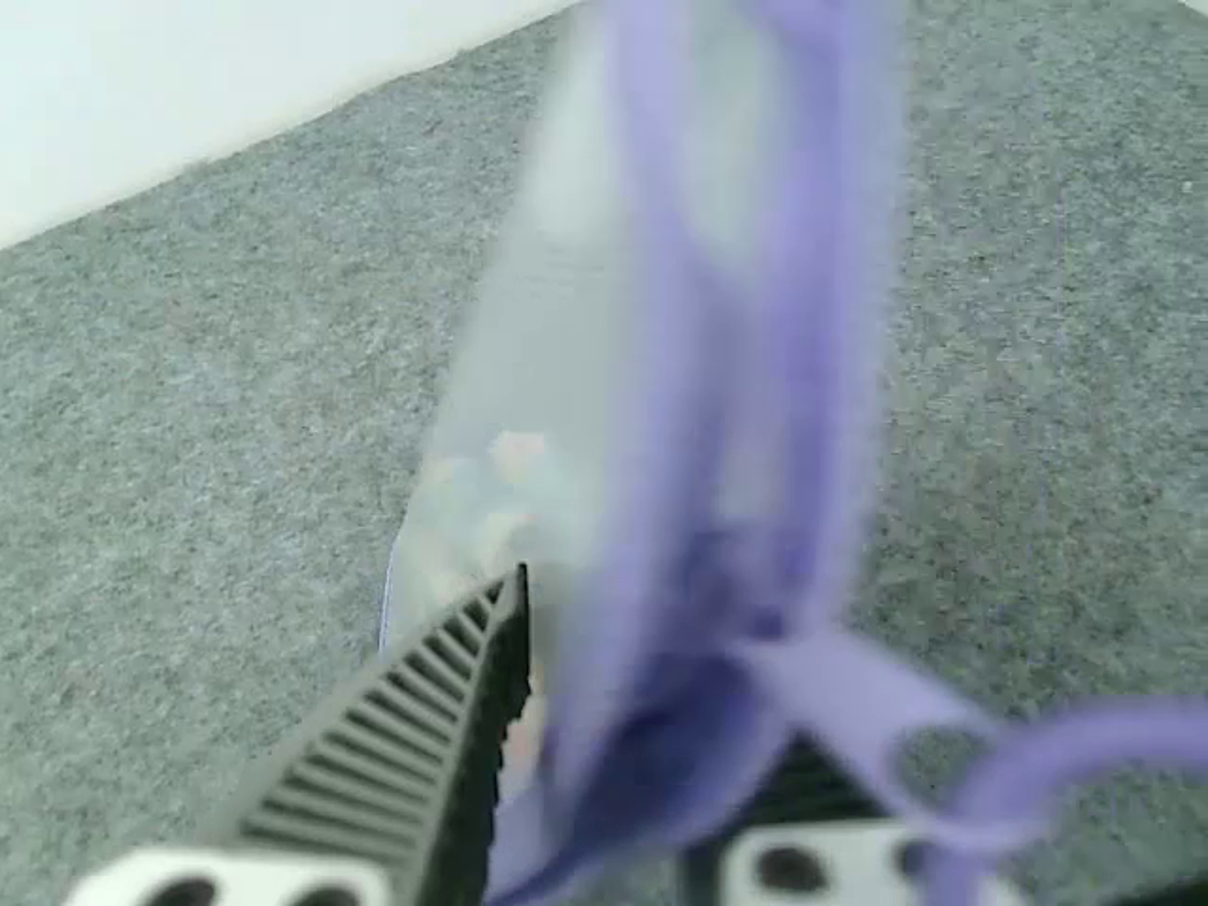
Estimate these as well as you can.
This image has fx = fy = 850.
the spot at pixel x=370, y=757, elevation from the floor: 6.7 inches
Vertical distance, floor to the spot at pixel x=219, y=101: 0.9 inches
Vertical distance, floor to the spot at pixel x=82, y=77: 2.1 inches
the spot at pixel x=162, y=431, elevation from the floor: 0.0 inches
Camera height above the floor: 10.4 inches
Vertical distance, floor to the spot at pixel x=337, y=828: 7.0 inches
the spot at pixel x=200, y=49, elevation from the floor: 1.8 inches
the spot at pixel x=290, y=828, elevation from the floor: 7.0 inches
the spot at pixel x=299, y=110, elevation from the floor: 0.0 inches
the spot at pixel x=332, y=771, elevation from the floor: 6.8 inches
